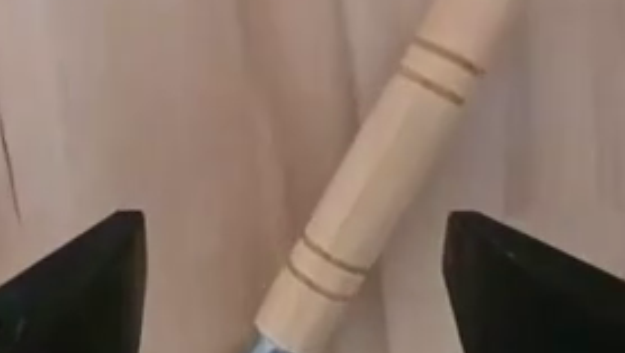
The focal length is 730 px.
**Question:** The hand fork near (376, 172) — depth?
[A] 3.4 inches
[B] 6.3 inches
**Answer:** [B] 6.3 inches

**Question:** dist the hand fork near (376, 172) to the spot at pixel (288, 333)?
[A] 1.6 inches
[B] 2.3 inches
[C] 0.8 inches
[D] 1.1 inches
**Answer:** [A] 1.6 inches

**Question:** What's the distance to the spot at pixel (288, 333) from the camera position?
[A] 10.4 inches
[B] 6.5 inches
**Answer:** [B] 6.5 inches

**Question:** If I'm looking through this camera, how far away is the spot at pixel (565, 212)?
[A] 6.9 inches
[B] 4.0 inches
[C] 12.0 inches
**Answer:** [A] 6.9 inches

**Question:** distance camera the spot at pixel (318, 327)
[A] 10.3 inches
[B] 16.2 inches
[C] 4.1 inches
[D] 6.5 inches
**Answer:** [D] 6.5 inches

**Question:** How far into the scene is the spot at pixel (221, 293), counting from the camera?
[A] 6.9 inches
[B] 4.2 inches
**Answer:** [A] 6.9 inches

